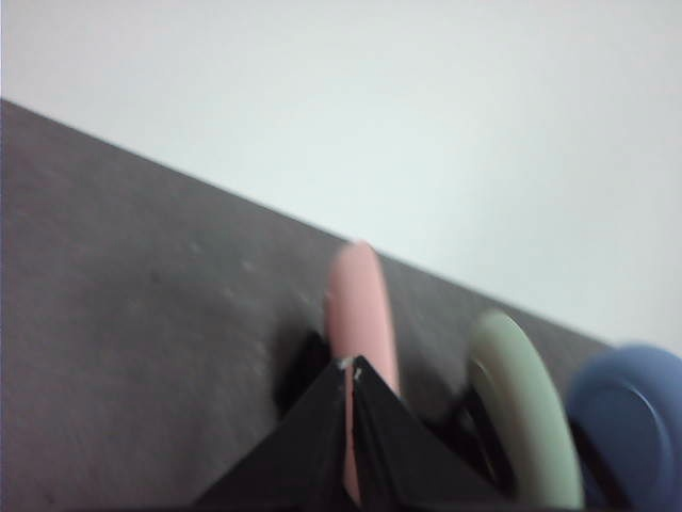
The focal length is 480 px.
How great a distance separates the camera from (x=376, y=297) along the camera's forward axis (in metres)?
0.33

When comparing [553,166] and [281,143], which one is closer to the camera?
[281,143]

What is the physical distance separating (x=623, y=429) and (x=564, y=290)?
505 millimetres

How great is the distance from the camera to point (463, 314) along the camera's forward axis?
0.79m

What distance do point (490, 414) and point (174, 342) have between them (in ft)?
0.94

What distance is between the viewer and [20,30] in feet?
2.00

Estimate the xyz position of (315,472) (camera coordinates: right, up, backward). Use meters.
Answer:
(-0.005, -0.035, -0.078)

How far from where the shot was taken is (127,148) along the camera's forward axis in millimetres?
699

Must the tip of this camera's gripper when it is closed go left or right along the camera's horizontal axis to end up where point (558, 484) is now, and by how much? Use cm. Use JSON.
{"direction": "right", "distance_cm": 14.1}

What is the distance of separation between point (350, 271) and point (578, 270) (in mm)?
705

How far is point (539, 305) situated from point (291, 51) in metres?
0.65

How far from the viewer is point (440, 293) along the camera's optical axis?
812 millimetres

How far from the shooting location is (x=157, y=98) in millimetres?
668

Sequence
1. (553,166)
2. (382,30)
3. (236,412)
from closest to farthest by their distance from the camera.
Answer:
(236,412) → (382,30) → (553,166)

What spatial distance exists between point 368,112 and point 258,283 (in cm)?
30.7

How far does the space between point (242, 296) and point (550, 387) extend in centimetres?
33.1

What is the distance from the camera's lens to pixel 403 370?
0.57 m

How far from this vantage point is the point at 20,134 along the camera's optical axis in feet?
1.95

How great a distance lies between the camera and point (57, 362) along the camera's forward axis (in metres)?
0.36

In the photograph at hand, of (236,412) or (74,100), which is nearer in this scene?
(236,412)

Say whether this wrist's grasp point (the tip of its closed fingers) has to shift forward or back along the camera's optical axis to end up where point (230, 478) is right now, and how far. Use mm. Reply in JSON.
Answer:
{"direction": "back", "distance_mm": 50}

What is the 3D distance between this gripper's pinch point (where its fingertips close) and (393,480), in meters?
0.05

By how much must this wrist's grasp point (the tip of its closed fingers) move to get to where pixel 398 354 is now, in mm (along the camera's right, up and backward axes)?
(60, -91, -474)

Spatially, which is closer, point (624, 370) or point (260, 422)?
point (260, 422)

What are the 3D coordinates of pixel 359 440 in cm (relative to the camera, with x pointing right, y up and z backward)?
(0.2, -3.8, -10.2)

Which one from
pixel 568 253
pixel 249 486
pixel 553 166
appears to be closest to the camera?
pixel 249 486

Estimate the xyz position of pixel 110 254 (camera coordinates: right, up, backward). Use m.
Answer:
(-0.241, 0.002, -0.492)
